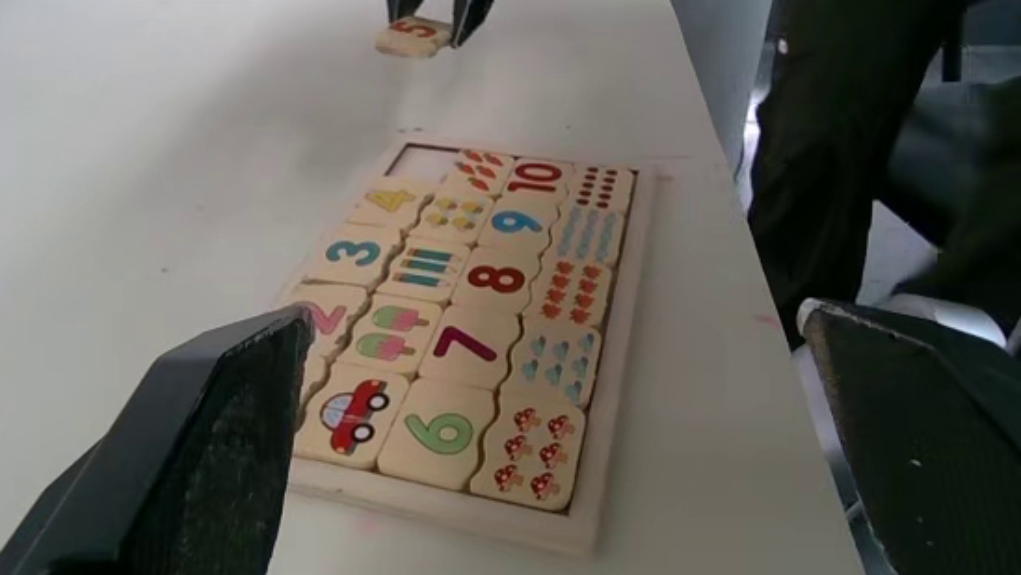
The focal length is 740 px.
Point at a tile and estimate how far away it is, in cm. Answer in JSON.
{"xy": [443, 419], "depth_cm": 22.3}
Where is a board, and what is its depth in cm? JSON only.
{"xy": [501, 300], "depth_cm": 26.6}
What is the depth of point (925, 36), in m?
0.756
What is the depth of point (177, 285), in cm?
27.8
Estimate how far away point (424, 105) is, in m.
0.399
